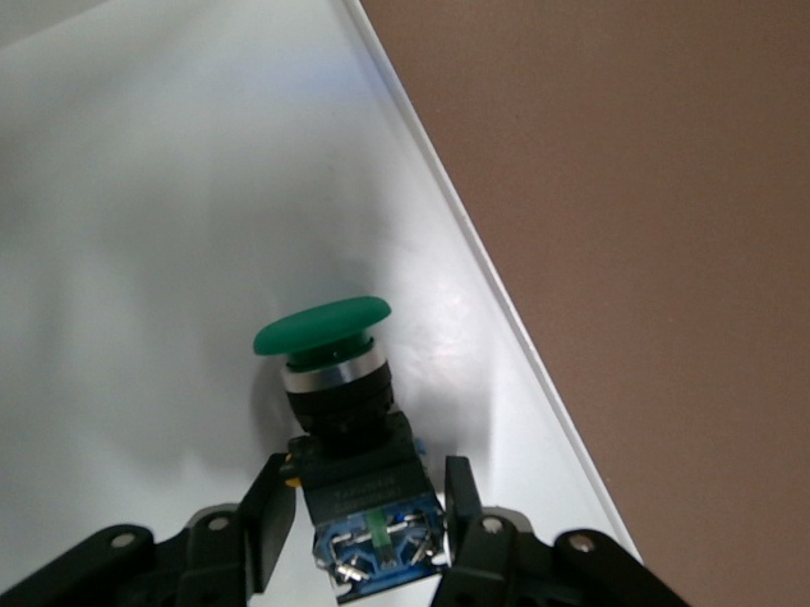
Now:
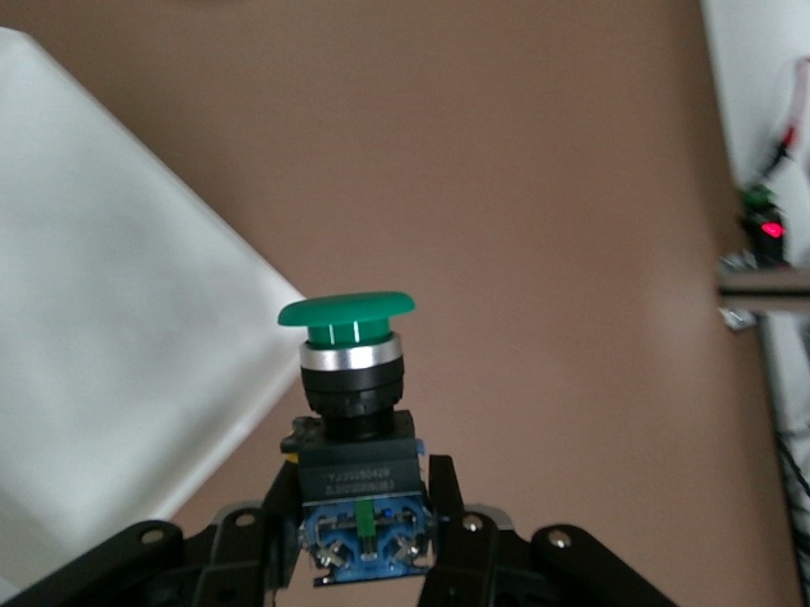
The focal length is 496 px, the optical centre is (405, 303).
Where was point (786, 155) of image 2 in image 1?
out of view
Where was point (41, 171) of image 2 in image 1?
[250, 169]
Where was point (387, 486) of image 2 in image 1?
moved
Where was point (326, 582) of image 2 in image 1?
moved
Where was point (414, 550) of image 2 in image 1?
moved
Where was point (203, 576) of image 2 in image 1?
on the gripper
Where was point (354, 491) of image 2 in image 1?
moved
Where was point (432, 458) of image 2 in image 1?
on the gripper
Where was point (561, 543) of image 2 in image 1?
on the gripper
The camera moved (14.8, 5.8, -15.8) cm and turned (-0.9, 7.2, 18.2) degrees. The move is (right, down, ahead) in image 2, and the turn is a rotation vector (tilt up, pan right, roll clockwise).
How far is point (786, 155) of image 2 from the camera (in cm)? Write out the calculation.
Match in image 1: out of view, so can't triangulate
Depth by eye ≈ 52.5 cm
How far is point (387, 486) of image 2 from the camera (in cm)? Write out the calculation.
Match in image 1: it moved, so can't triangulate
Depth by eye ≈ 13.2 cm
